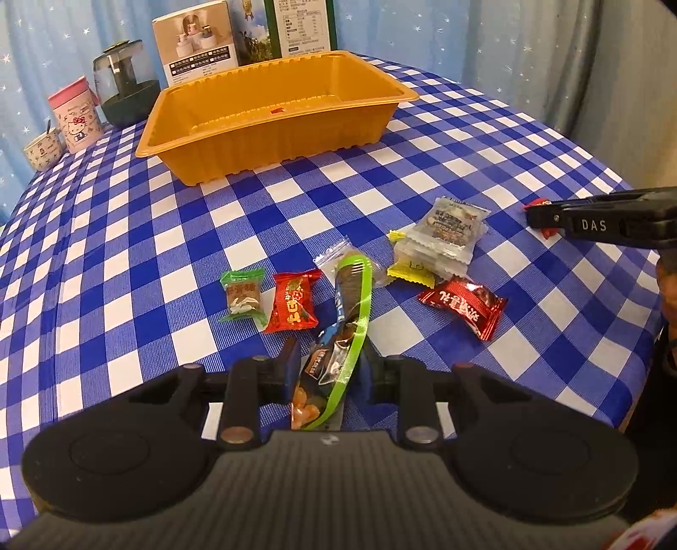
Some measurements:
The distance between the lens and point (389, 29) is 71 cm.
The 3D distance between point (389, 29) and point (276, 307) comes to 90 cm.
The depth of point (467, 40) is 78 cm.
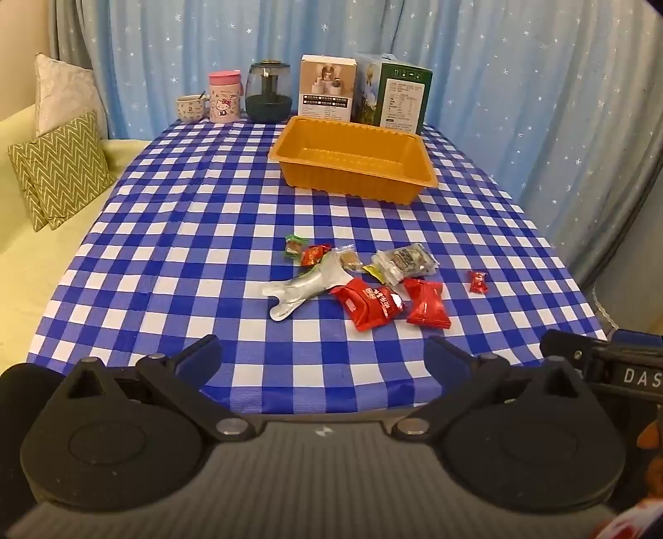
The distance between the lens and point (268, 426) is 6 cm.
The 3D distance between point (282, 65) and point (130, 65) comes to 82 cm.
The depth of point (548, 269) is 42 cm.
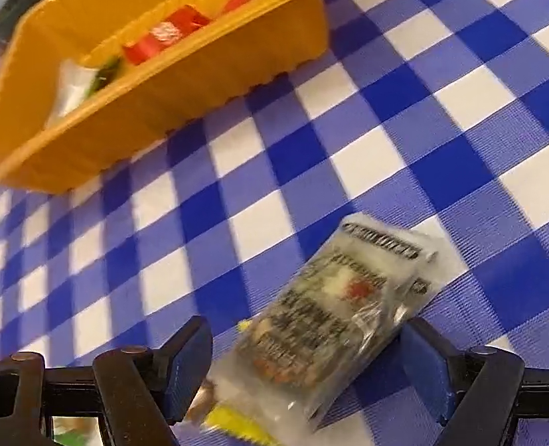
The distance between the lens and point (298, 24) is 23 cm.
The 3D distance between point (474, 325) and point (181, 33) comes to 25 cm.
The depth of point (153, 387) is 9 cm.
